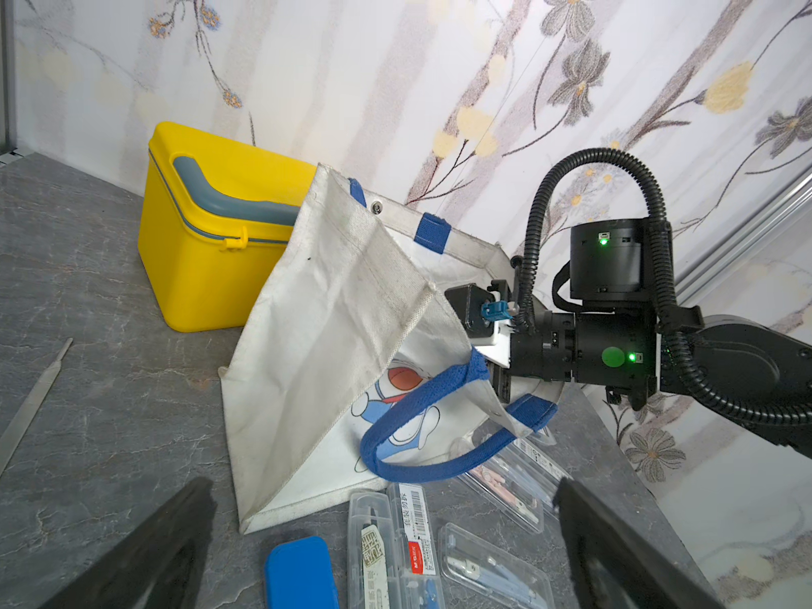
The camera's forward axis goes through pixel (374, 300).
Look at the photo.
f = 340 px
1. vector from the fingertips to the blue handle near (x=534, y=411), camera axes (x right, y down, z forward), in cm?
(13.4, 4.3, 21.1)
